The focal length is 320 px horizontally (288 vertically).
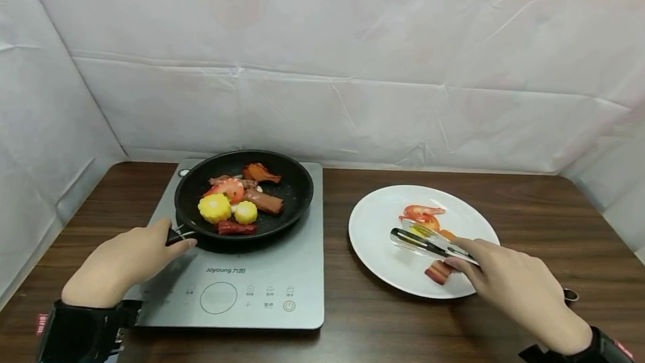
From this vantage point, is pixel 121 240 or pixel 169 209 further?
pixel 169 209

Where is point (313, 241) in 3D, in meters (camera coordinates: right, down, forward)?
(-0.013, 0.100, 0.477)

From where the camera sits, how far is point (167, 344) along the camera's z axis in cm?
40.0

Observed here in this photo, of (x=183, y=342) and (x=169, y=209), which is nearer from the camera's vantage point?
(x=183, y=342)

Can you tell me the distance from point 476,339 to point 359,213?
0.854ft

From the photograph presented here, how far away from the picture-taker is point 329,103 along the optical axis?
0.56 meters

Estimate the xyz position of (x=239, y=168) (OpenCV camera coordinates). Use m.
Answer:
(-0.150, -0.026, 0.567)

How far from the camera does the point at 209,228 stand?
18.31 inches

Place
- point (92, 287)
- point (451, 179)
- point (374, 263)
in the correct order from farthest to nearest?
point (451, 179) > point (374, 263) > point (92, 287)

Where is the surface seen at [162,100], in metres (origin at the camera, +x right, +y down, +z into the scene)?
(-0.272, -0.153, 0.540)

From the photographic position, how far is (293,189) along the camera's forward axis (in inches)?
21.50

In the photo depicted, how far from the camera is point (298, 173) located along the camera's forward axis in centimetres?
53.3

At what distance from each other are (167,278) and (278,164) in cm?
26.4

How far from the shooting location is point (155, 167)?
0.67 m

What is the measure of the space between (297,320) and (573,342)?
0.29 metres

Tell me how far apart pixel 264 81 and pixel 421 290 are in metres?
0.43

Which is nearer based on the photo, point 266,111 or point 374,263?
point 374,263

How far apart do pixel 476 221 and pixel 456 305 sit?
0.16 meters

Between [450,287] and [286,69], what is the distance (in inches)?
17.74

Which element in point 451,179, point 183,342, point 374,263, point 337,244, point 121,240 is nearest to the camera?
point 121,240

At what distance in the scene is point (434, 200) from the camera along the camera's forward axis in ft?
1.91

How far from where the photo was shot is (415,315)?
0.45 meters

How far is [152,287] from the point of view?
41.0cm
